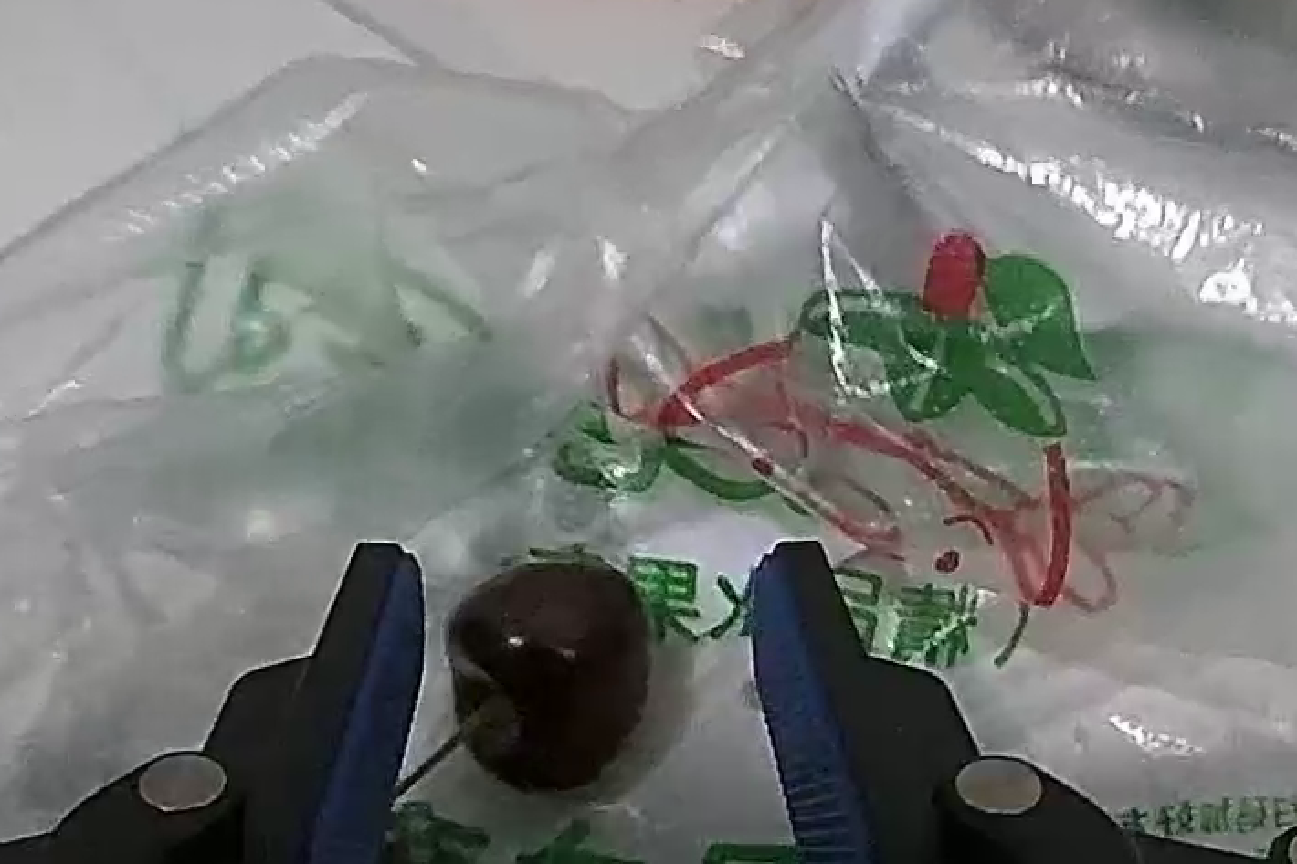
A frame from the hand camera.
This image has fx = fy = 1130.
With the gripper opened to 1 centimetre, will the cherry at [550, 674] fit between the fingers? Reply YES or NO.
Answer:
NO
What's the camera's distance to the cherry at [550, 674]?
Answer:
12.1 centimetres
